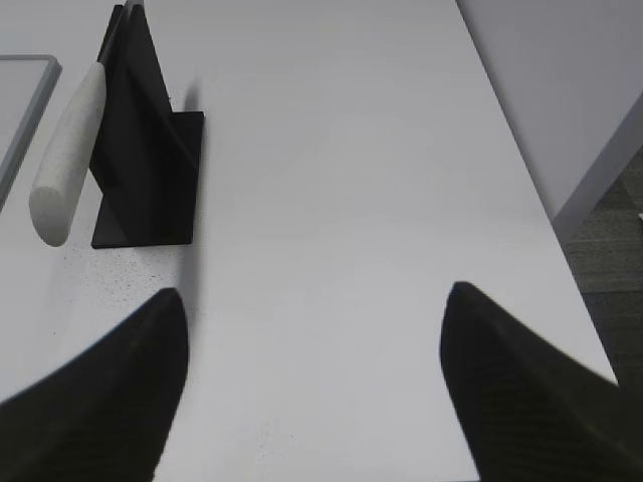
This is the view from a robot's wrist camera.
[request] is the surface at (268,186) further away than 60 centimetres from cam
Yes or no?
[reply] no
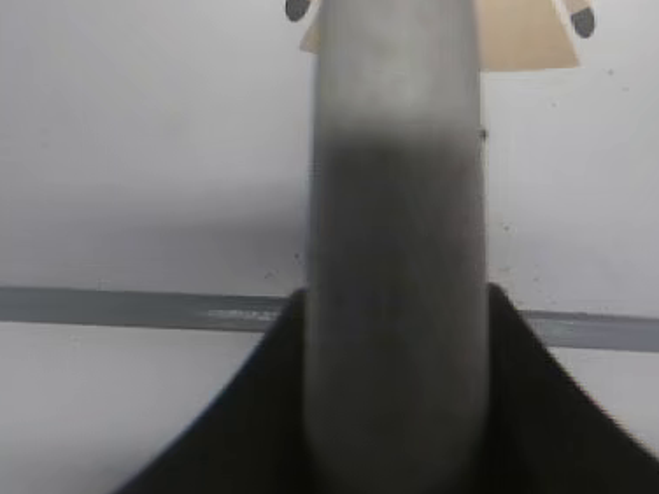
[request] is the surface at (186,72) further away than 30 centimetres from cam
Yes or no?
[reply] no
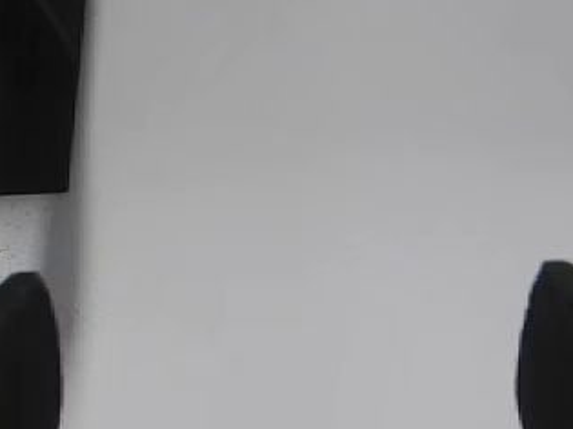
[request] is the surface at (221,297) further away than 60 centimetres from cam
Yes or no?
[reply] no
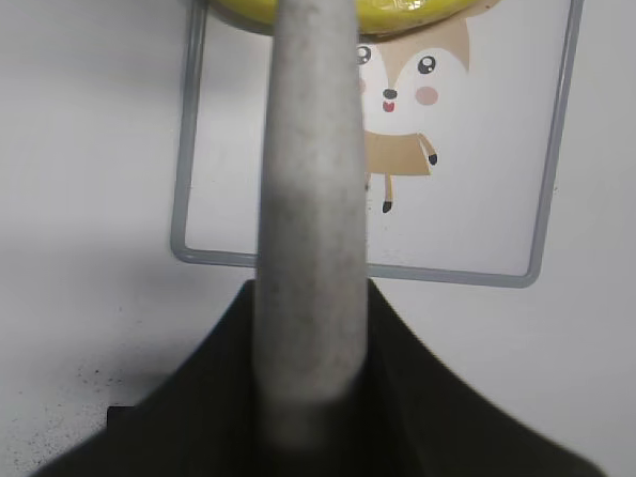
[request] is the surface at (21,395) further away than 50 centimetres from cam
Yes or no?
[reply] no
